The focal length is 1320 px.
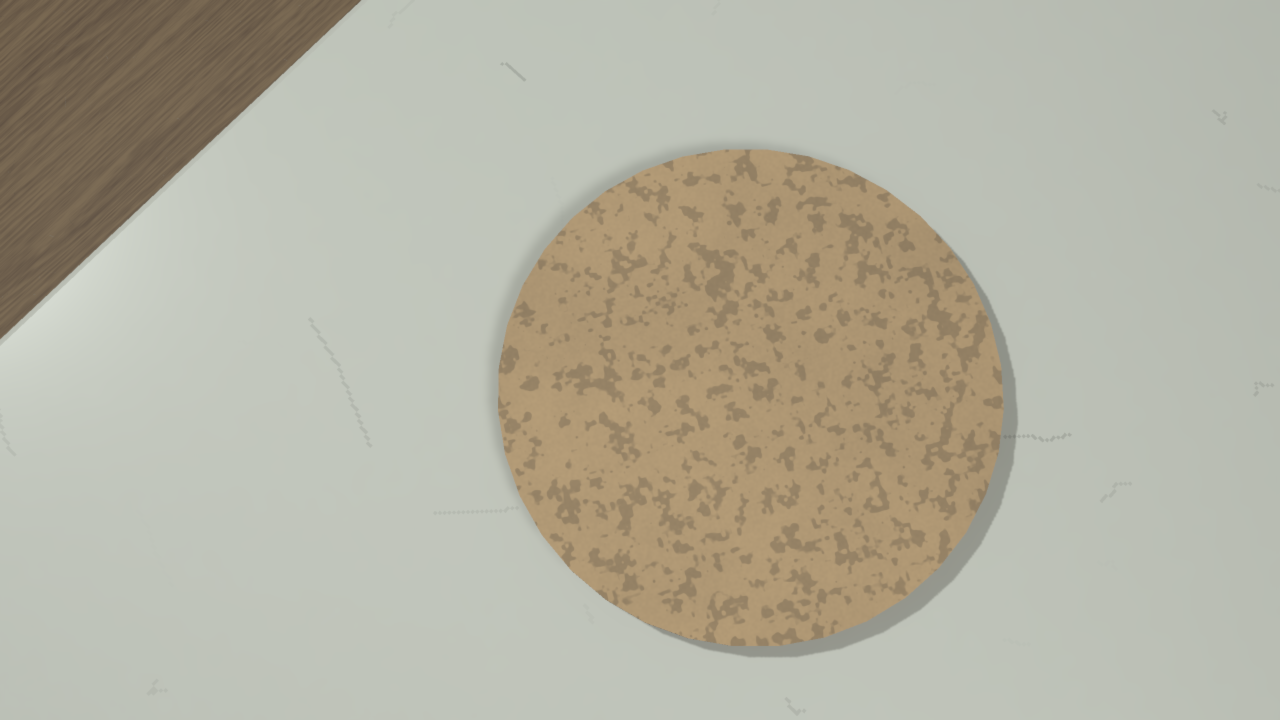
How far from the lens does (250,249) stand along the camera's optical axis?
0.836ft

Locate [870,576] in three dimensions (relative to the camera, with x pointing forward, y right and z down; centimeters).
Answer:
(23.9, 4.2, 3.9)

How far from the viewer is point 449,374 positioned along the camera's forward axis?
0.25 m

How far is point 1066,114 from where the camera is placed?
26.1 cm

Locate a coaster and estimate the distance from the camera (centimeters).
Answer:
[750, 397], 24.5 centimeters

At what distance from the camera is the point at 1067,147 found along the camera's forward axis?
10.23 inches

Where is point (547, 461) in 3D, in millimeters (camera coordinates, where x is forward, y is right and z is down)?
(243, -17, 19)

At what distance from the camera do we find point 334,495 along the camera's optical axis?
245 mm

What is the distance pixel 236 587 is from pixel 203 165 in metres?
0.08

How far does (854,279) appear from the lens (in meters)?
0.25

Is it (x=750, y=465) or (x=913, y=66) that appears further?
(x=913, y=66)

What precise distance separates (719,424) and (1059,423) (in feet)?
0.21

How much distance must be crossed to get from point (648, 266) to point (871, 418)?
51mm

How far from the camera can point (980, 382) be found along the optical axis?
0.25 metres

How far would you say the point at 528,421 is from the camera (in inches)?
9.61

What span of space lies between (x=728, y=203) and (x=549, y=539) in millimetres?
72
